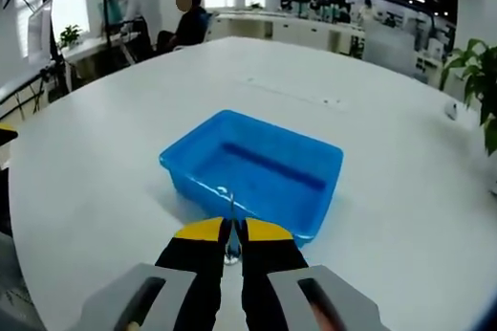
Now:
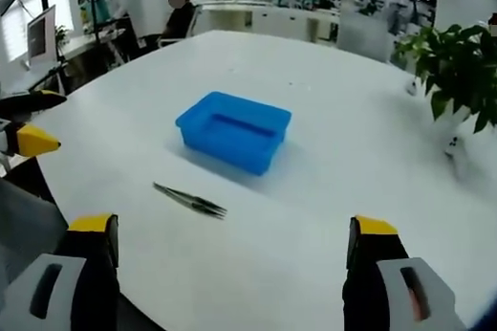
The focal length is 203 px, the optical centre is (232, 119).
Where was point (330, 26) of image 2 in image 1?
[350, 40]
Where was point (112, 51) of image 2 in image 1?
[124, 54]
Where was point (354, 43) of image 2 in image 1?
[380, 58]
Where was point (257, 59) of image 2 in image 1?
[281, 70]
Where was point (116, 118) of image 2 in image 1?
[97, 134]
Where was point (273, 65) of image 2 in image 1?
[301, 78]
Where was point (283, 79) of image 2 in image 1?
[315, 96]
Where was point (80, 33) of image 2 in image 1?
[96, 35]
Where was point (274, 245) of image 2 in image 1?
out of view
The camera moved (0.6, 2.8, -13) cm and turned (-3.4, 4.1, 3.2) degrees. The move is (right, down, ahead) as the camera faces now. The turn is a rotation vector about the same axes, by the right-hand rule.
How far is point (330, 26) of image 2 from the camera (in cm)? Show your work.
Match in image 1: (350, 40)
Lens distortion: too large to triangulate
Depth: about 379.4 cm
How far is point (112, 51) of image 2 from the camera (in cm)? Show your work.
Match in image 1: (124, 54)
Lens distortion: too large to triangulate
Depth: about 186.1 cm
